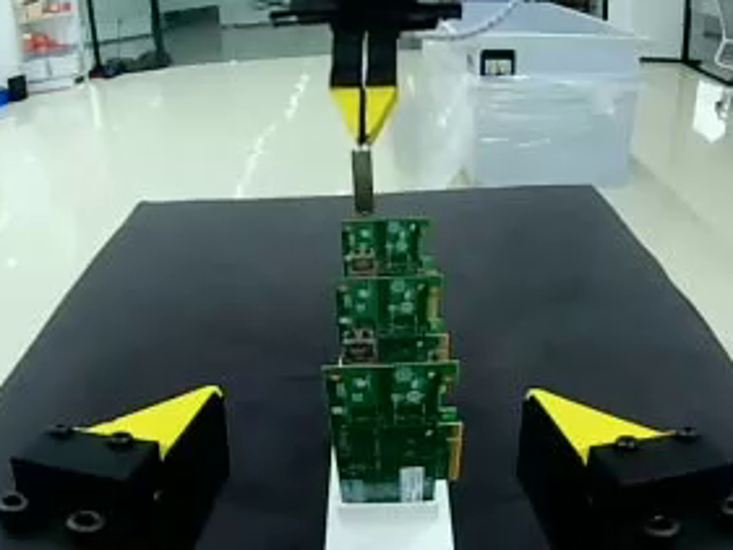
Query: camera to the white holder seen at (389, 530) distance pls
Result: 0.33 m from the camera.
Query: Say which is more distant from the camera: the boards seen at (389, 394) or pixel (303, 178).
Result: My answer is pixel (303, 178).
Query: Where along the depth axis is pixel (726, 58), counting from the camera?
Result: The depth is 4.11 m.
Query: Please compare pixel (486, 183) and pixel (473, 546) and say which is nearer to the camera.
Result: Pixel (473, 546).
